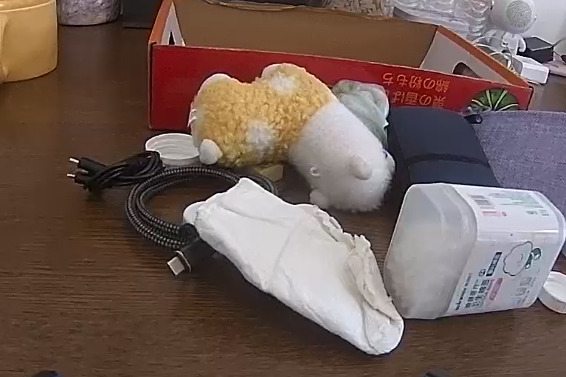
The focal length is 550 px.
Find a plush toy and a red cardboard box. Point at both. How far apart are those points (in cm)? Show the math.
Plush toy: pixel (280, 118), depth ≈ 34.5 cm
Red cardboard box: pixel (252, 35), depth ≈ 60.8 cm
Offset across the image ≈ 16.0 cm
Depth offset = 60.8 - 34.5 = 26.3 cm
Total distance = √(offset across the image² + depth offset²) = √(16.0² + 26.3²) = 30.8 cm
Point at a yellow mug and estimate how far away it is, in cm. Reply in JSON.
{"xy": [9, 31], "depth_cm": 47.7}
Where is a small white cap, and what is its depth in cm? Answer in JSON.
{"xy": [559, 294], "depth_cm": 28.7}
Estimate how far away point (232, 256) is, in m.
0.256
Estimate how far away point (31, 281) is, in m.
0.271
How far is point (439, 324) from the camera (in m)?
0.271
